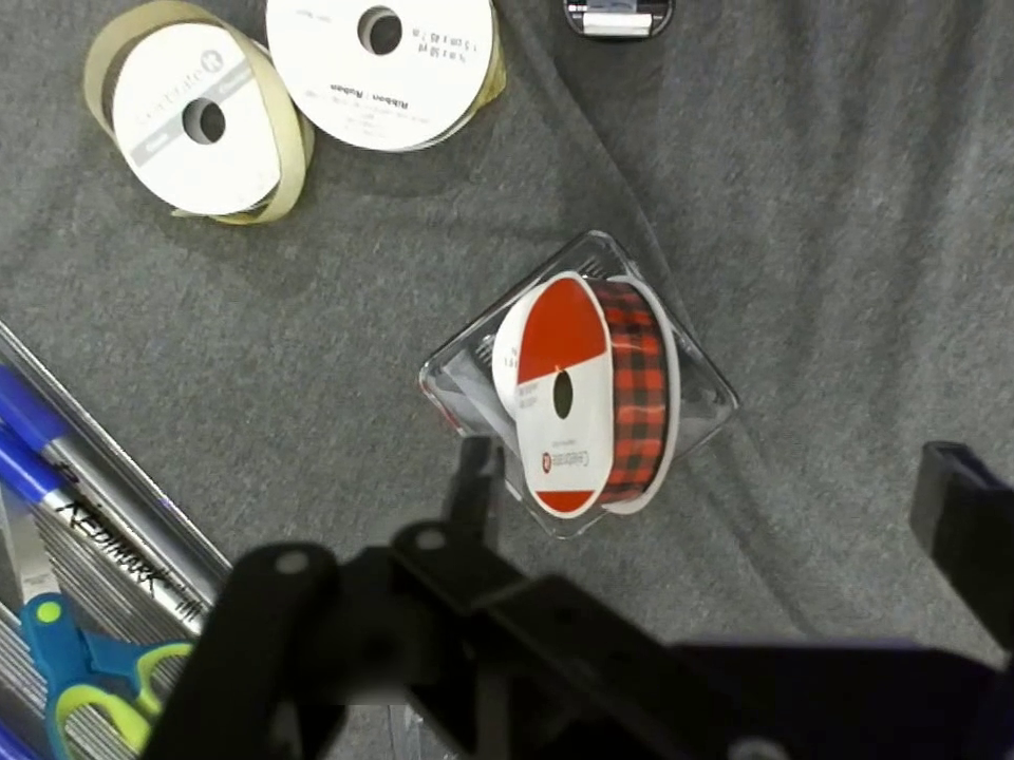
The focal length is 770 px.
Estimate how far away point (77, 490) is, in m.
0.394
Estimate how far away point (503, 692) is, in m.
0.095
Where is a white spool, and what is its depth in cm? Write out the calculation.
Pixel: (185, 75)
Edge pixels: (119, 145), (262, 101)
Size in pixels = √((262 - 119)² + (145 - 101)²) = 150 px
Actual size ≈ 7.1 cm
Distance from the camera = focal length · actual size / size in pixels = 770 · 7.1 / 150 = 36.4 cm
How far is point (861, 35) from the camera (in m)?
0.355
